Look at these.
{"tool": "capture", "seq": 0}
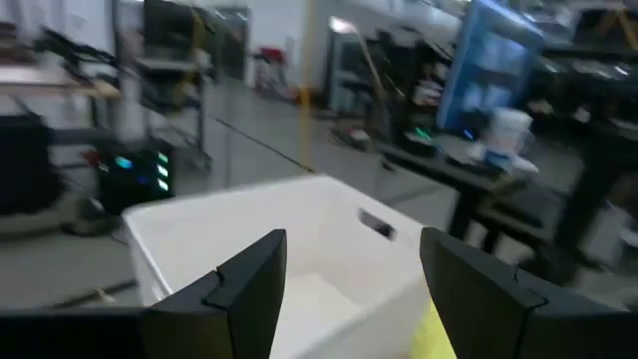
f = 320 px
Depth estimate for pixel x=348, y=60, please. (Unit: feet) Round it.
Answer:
17
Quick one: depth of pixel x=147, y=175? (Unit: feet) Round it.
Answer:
8
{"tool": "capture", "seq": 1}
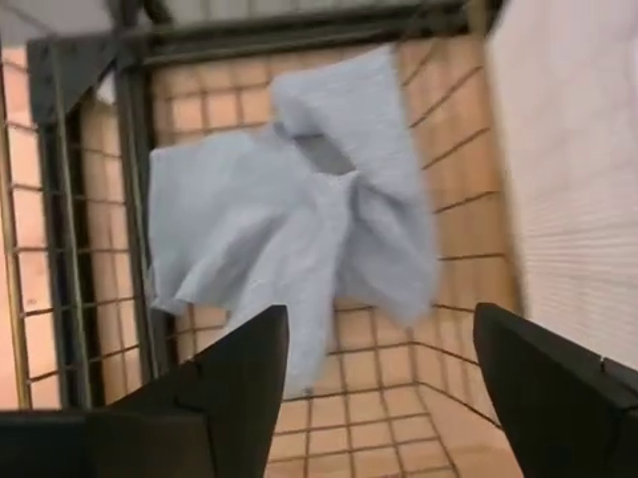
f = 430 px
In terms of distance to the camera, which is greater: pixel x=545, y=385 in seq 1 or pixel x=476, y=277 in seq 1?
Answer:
pixel x=476, y=277 in seq 1
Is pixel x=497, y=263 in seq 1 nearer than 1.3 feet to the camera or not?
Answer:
yes
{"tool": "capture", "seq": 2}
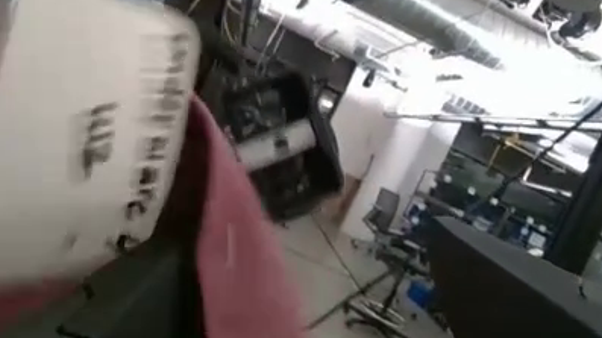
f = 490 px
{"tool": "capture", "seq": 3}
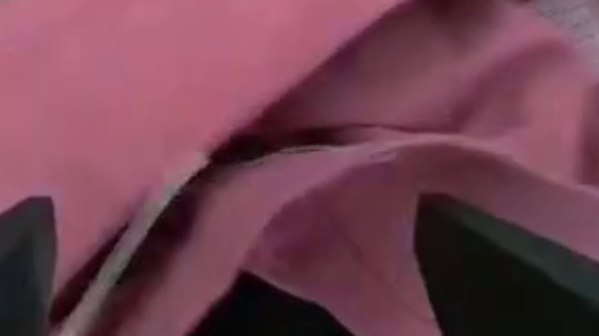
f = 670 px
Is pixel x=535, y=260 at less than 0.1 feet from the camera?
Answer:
no
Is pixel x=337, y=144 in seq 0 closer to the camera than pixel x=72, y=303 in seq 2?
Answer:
no
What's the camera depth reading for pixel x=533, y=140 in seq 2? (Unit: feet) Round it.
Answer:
18
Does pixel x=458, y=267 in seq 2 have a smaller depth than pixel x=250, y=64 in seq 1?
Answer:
yes
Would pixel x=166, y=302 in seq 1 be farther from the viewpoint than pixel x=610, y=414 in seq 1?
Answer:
yes
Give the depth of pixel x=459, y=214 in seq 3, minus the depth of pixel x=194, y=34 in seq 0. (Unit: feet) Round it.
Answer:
-9
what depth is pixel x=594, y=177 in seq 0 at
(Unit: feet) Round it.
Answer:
2
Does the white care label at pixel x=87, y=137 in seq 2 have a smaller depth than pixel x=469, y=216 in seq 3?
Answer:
yes
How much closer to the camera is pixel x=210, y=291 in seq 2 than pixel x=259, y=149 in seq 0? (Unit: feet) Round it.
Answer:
14
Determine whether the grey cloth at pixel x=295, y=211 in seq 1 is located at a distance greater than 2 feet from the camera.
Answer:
no
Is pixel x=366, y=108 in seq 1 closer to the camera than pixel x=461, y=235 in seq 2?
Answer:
no
